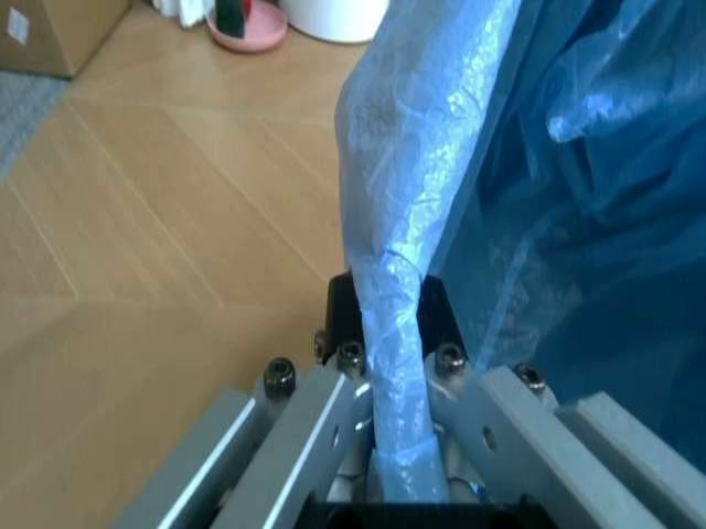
[INFO] the spot at pixel (x=400, y=305) to the spot at pixel (x=300, y=360) straight line (mm): 406
[INFO] nearest to cam (the spot at pixel (x=368, y=401)|the spot at pixel (x=300, y=360)): spot at pixel (x=368, y=401)
[INFO] measured depth of the spot at pixel (x=448, y=366) (mm): 88
[INFO] estimated 3D distance, the spot at pixel (x=448, y=366) to the spot at pixel (x=368, y=401) (mm): 22
[INFO] distance from camera to the spot at pixel (x=400, y=305) (mm): 95
